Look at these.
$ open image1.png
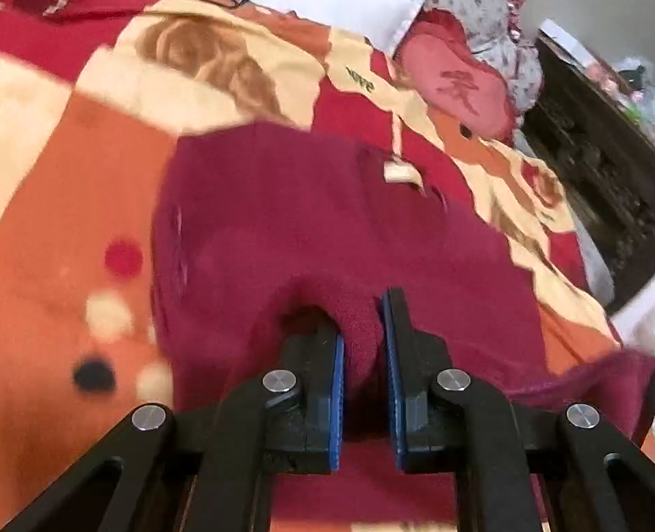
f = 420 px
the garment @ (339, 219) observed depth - 36.0 cm
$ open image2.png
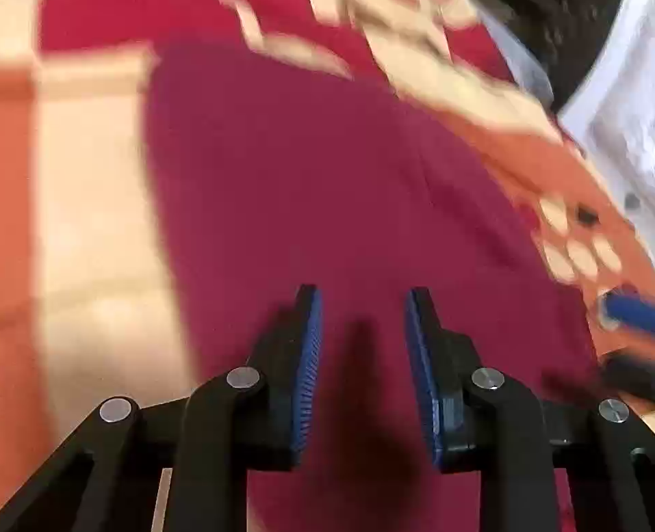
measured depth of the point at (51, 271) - 16.0 cm
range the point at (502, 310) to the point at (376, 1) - 43.0 cm
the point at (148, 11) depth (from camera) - 21.3 cm
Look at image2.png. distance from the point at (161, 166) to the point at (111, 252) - 4.6 cm
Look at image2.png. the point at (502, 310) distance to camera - 19.6 cm
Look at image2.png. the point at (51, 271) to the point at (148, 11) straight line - 17.1 cm
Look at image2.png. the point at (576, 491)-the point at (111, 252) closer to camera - the point at (576, 491)
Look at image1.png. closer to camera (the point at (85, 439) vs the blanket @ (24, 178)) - the point at (85, 439)
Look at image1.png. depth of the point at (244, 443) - 6.7 cm
